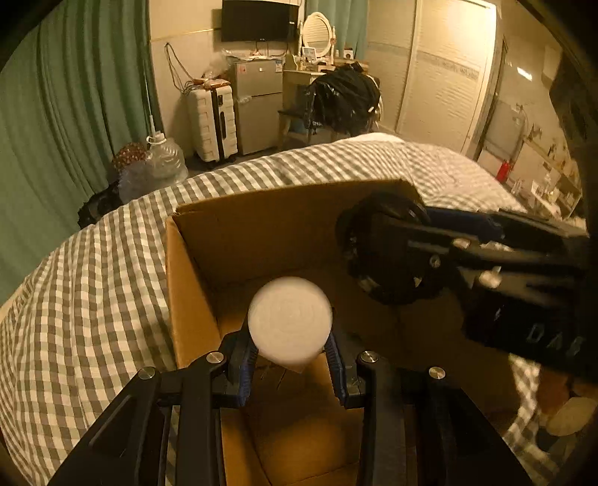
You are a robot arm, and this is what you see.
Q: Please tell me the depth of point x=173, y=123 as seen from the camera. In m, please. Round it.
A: About 1.42 metres from the camera.
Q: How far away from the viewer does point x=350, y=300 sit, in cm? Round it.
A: I'd say 21 centimetres.
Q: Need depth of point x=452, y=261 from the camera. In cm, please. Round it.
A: Looks like 6 centimetres.
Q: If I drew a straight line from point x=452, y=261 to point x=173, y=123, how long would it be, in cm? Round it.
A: Roughly 197 centimetres in a straight line.
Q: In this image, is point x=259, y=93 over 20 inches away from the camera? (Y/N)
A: Y
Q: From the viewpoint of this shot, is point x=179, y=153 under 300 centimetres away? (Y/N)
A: Y
